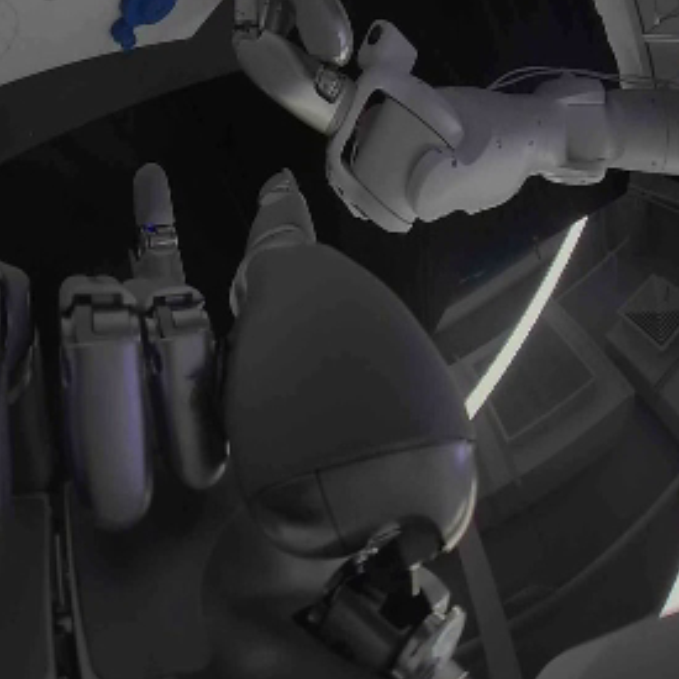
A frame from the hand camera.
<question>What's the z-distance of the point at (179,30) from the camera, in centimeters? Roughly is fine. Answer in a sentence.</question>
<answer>The camera sees the point at (179,30) at a depth of 29cm.</answer>
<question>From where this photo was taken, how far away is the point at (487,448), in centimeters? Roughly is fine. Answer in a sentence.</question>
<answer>Measured from the camera, the point at (487,448) is 219cm away.</answer>
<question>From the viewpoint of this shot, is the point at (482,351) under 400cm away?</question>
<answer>yes</answer>
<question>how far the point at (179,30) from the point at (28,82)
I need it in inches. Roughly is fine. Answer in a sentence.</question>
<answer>The vector from the point at (179,30) to the point at (28,82) has a length of 8in.</answer>
